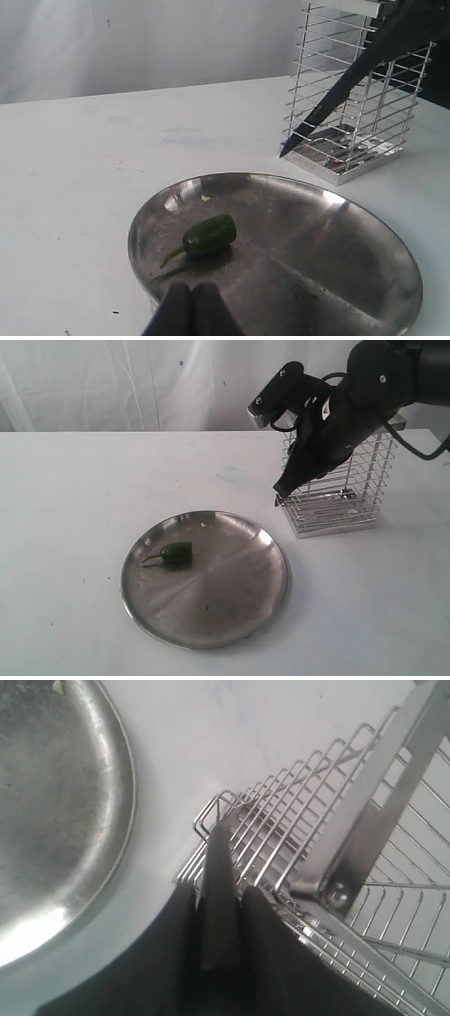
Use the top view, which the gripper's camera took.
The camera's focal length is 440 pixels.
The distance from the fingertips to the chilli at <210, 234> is 27.3cm.
